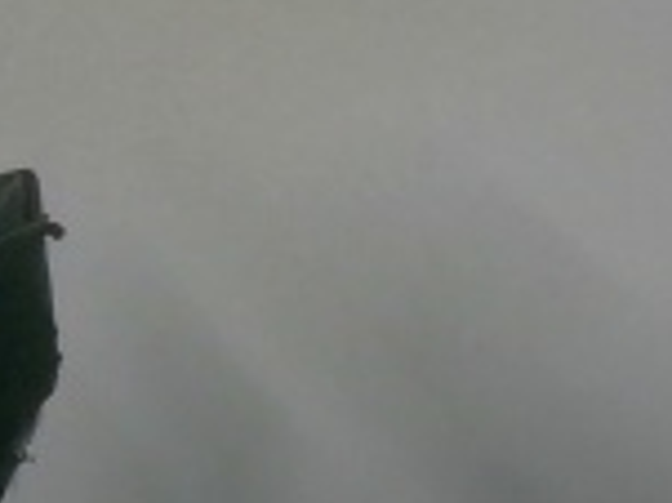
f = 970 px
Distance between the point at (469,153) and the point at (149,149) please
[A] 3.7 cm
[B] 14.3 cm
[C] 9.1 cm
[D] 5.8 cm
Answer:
[D]
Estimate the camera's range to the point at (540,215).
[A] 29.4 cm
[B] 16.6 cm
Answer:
[B]
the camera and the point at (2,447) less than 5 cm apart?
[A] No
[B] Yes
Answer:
[A]
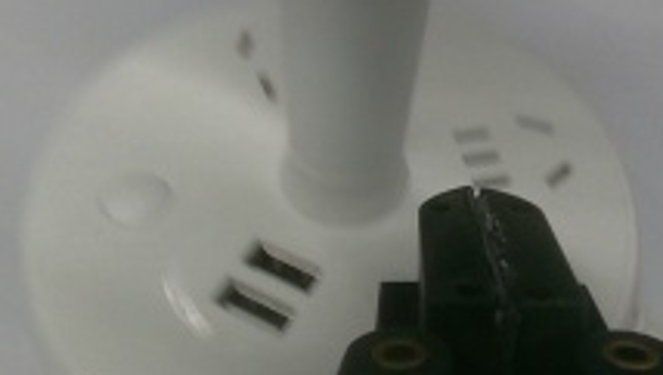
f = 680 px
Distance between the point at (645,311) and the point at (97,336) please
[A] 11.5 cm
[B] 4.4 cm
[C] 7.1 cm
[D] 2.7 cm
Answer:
[A]
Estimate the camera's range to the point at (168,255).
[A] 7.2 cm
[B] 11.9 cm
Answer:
[B]
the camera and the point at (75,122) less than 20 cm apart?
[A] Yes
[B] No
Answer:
[A]
